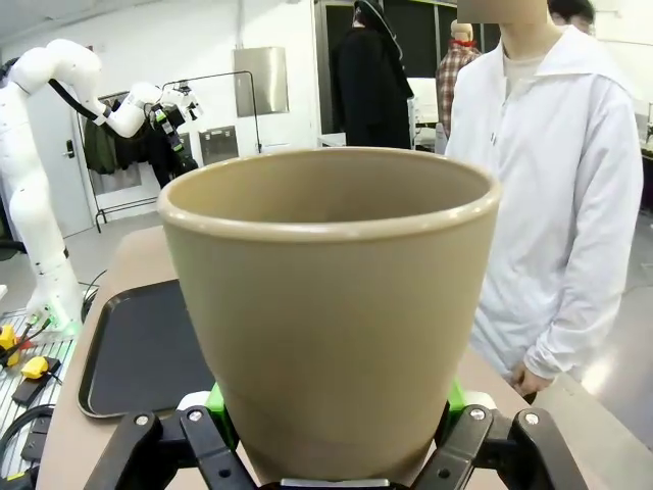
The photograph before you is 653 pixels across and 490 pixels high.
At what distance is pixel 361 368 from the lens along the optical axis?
0.228ft

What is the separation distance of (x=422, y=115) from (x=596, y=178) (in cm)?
301.8

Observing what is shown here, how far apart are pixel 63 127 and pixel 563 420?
15.590 ft

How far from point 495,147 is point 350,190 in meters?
0.605

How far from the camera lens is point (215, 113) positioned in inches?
146.70

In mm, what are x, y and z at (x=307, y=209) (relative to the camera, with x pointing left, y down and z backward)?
(7, -16, -128)

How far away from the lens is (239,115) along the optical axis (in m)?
3.831

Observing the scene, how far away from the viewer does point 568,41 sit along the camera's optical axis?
0.476m

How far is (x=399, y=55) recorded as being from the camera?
221.4 centimetres

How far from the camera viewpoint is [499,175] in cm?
61.4

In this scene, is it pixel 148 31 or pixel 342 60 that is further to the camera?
pixel 148 31

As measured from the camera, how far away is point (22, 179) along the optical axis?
0.639 metres

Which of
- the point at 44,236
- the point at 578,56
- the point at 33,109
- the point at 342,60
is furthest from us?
the point at 33,109

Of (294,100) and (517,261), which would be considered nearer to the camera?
(517,261)

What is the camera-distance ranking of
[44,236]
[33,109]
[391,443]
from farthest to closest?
[33,109]
[44,236]
[391,443]

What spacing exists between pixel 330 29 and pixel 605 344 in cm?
431.5

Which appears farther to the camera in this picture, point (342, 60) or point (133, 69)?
point (133, 69)

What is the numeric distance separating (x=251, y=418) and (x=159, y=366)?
46.5 centimetres

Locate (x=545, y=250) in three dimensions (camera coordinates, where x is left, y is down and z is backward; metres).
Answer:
(-0.378, -0.010, -0.572)

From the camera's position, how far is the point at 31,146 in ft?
2.099

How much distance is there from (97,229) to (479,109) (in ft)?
13.670

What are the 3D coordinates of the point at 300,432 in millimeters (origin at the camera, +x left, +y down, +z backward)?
(7, 42, -81)

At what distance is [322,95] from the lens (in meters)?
4.176
